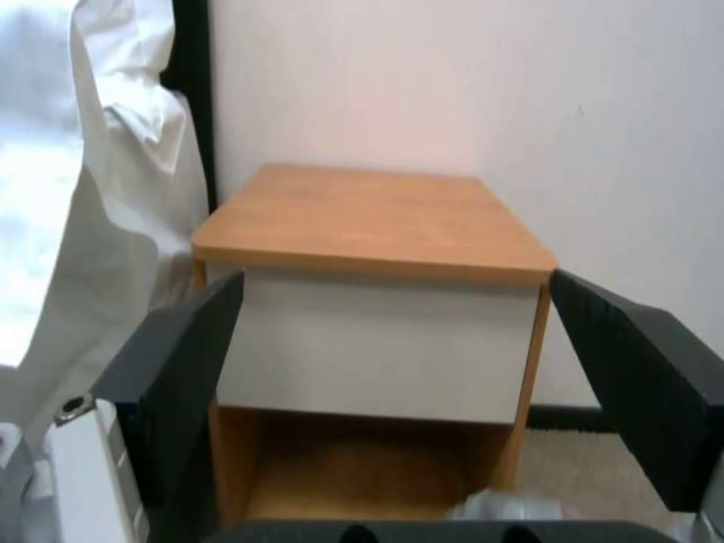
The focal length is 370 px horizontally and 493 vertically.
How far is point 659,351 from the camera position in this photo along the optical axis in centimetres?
8.0

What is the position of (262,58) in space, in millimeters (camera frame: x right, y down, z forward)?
(-175, -279, 641)

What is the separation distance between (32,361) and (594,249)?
0.831m

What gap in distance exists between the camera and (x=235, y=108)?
2.188 ft

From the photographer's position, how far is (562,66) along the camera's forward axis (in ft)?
2.066

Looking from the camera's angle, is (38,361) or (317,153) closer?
(38,361)

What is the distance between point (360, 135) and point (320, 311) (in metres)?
0.352

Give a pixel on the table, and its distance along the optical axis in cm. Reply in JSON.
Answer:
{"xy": [376, 219], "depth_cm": 46.1}

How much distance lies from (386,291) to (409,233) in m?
0.067

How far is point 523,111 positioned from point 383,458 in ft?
1.754

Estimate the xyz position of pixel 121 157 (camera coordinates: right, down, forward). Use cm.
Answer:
(-26.3, -9.2, 39.6)

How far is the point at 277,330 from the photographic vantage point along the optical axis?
410 millimetres

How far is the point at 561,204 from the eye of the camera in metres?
0.698

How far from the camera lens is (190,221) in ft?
1.784

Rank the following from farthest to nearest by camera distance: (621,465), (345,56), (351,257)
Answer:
(621,465) > (345,56) > (351,257)

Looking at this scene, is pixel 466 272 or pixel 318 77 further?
pixel 318 77

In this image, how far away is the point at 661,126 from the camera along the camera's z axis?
65.3 centimetres

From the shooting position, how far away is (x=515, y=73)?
0.636m
